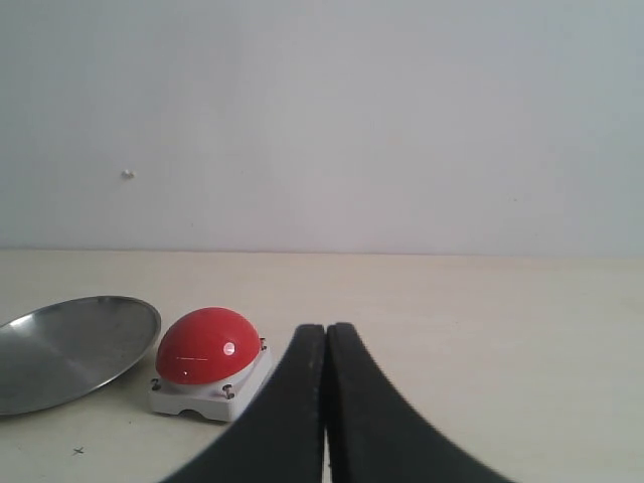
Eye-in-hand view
1. Is the red button small enough across to fit a 200 millimeters opening? Return JSON.
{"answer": true}
2. What's the distance from my viewpoint to the red button? (in mm) Return JSON.
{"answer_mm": 423}
